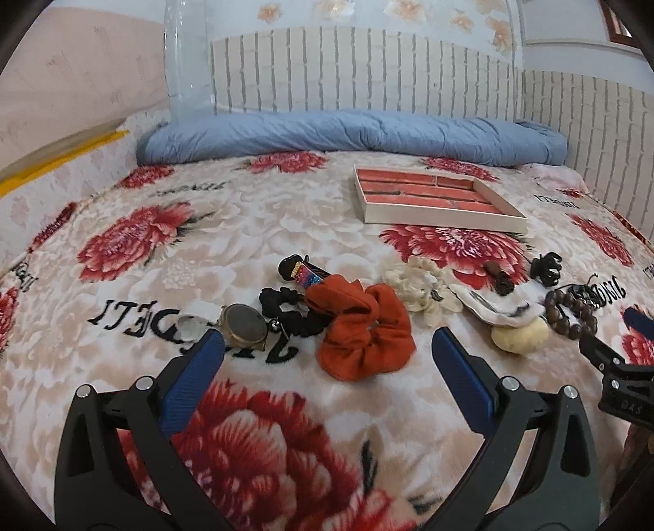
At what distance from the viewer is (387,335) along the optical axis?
18.0 cm

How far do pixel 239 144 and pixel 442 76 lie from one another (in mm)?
1125

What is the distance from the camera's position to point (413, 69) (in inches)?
38.87

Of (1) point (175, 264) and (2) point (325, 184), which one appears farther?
(2) point (325, 184)

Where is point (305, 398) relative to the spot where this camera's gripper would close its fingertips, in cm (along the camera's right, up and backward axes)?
(-1.5, -6.6, -3.3)

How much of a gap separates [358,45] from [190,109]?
3.101 feet

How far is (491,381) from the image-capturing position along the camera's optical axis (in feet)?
0.216

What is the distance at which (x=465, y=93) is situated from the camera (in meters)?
1.037

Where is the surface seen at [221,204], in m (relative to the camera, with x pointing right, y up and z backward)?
(-0.209, 0.112, -0.461)

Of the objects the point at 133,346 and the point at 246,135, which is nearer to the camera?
the point at 133,346

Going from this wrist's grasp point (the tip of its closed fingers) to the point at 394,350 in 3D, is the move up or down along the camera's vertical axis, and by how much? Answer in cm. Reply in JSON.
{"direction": "down", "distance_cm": 3.1}

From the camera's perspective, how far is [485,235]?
376 mm

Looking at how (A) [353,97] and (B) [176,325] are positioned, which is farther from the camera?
(A) [353,97]

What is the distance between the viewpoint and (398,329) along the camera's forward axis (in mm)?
192

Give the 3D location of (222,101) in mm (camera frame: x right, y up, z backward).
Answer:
(-554, 842, -1062)

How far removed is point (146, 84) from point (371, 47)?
1110 mm

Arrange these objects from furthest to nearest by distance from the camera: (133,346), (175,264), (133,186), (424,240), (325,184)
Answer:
(133,186) → (325,184) → (424,240) → (175,264) → (133,346)

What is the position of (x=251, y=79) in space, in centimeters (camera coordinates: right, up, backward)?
(-38.5, 92.4, -101.0)

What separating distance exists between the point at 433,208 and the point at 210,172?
2.120 ft

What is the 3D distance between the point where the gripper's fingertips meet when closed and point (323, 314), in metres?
0.094

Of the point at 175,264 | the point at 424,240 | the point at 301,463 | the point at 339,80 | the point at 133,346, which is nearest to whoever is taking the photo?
the point at 301,463

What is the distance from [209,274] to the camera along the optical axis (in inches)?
11.13

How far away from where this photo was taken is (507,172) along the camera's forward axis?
80.5 cm

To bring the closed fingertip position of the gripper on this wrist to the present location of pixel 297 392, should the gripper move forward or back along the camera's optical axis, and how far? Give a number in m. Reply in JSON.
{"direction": "forward", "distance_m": 0.038}

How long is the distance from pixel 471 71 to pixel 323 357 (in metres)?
1.604

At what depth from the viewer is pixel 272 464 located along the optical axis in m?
0.118

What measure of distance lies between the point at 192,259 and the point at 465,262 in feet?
1.214
